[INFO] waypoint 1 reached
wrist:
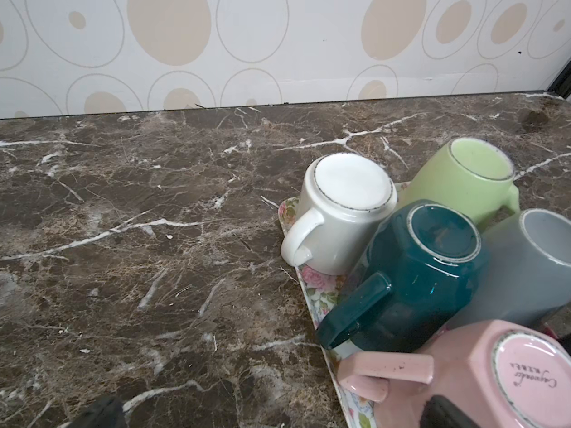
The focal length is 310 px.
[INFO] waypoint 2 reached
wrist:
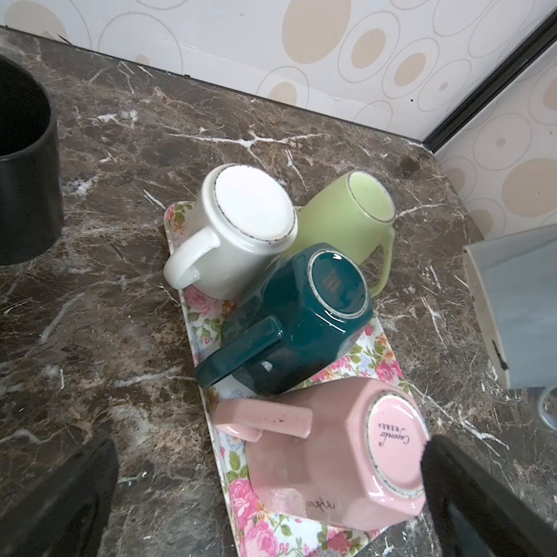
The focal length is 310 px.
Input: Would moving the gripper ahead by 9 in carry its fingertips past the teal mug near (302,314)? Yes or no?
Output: Yes
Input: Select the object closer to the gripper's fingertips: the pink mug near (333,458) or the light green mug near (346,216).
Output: The pink mug
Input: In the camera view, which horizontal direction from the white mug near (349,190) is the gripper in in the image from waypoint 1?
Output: Left
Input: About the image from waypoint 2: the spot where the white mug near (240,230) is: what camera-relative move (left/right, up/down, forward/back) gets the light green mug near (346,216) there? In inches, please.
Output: Left by 3.5 in; down by 0.7 in; back by 1.9 in
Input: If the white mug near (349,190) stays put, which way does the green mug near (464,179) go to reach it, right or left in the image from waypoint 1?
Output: Left
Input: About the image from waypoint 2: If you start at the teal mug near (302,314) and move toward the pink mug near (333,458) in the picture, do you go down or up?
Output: Down
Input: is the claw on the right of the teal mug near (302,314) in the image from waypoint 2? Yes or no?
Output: No
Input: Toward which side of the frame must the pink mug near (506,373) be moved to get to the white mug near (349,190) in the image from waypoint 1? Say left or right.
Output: Left
